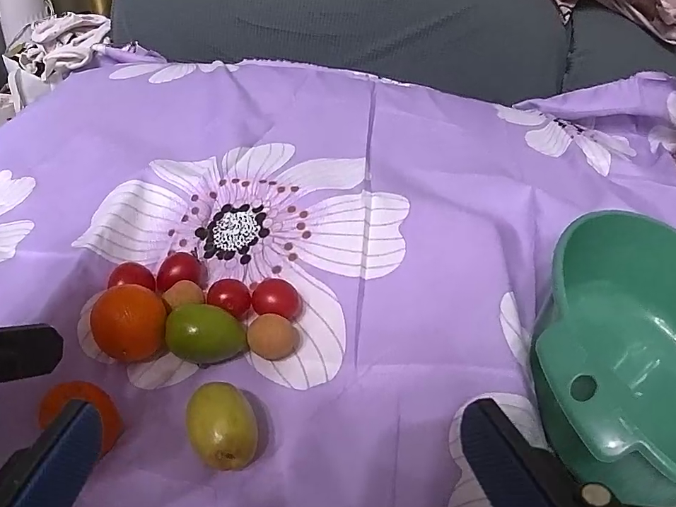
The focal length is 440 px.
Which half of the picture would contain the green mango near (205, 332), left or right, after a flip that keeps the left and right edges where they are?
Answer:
left
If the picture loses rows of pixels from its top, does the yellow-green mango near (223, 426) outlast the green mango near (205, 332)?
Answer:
yes
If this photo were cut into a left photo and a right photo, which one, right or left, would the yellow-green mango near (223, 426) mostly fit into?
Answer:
left
